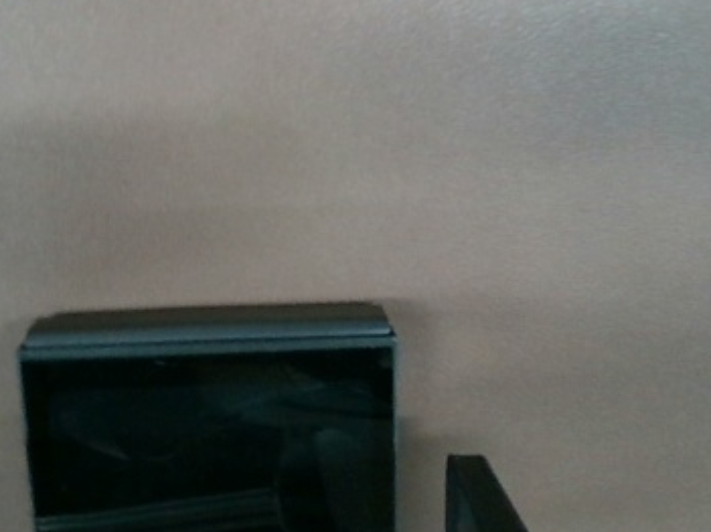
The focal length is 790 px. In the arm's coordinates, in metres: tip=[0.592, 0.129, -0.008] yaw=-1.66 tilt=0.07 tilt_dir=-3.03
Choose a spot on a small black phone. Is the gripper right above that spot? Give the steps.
Small black phone: pixel (209, 470)
Spot straight below the gripper: (218, 473)
Gap right in the picture ≈ -0.001 m
Gap up in the picture ≈ 0.008 m
Picture right, in the arm's axes = (cos(yaw), sin(yaw)) = (cos(-1.66), sin(-1.66)) = (-0.089, -0.996)
Picture up, in the arm's axes = (-sin(yaw), cos(yaw)) = (0.996, -0.089)
Move = gap right · picture right + gap up · picture up = -0.001 · (-0.089, -0.996) + 0.008 · (0.996, -0.089) = (0.008, 0.000) m
Target = tip + move = (0.592, 0.129) + (0.008, 0.000) = (0.600, 0.129) m
Length of the move = √(0.008² + 0.000²) = 0.008 m
Lined up (within 0.02 m)? 0.008 < 0.02, so yes
